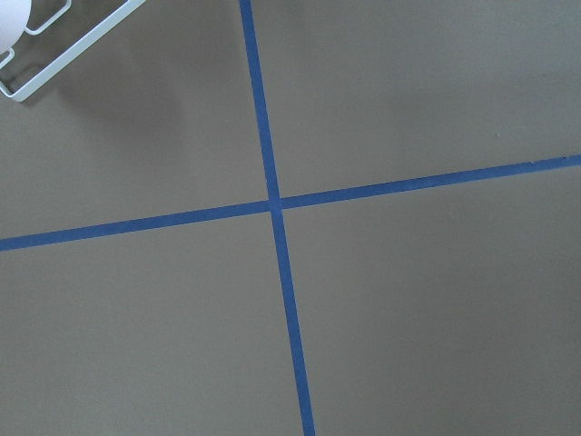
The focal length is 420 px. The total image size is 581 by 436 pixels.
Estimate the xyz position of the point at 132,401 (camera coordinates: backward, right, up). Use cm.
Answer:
(-35.8, -13.4, -15.3)

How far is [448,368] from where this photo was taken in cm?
36.9

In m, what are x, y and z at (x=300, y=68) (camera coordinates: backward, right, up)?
(-0.368, 0.008, 0.133)

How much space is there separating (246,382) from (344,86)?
0.886ft

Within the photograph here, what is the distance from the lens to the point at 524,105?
0.376 m

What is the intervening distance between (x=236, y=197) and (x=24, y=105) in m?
0.196

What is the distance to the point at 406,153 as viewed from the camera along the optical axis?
37.1cm

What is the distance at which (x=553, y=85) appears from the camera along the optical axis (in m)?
0.378

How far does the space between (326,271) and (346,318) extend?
0.044 metres

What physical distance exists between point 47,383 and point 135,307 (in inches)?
3.83

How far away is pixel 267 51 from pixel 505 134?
22.3cm

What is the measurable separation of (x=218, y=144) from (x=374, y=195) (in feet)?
0.468

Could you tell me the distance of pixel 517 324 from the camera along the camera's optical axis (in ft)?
1.220

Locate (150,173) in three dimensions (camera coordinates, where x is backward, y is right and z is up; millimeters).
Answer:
(-362, -120, 40)

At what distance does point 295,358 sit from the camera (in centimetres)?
36.4

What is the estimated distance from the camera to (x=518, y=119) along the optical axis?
37.6 centimetres

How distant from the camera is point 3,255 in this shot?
35.5cm

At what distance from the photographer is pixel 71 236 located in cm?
35.8
